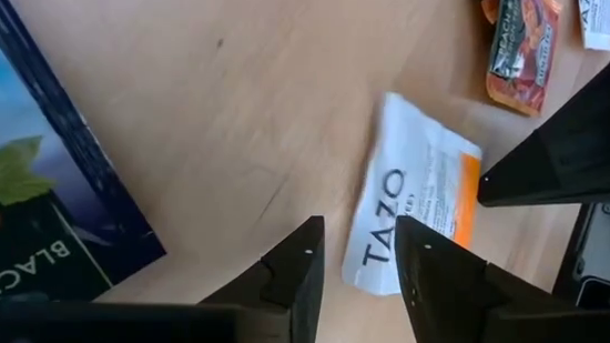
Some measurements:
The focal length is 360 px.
Query: The spot at (226,58) and the dark blue carton at pixel (24,197): distance? Give it in centimeters. Roughly is fine. Tell me briefly.
Result: I'd say 5 cm.
Query: The spot at (111,26) and the spot at (480,118): distance? Give it in centimeters. Roughly is fine. Tell me briefly.
Result: I'd say 15 cm.
Query: The spot at (466,175) and the spot at (372,110): distance? Give it in centimeters. Roughly is fine. Tell me briefly.
Result: I'd say 6 cm.
Query: The spot at (605,213) and the spot at (518,30): distance? Give it in centimeters. Roughly is fine. Tell me briefly.
Result: I'd say 23 cm.
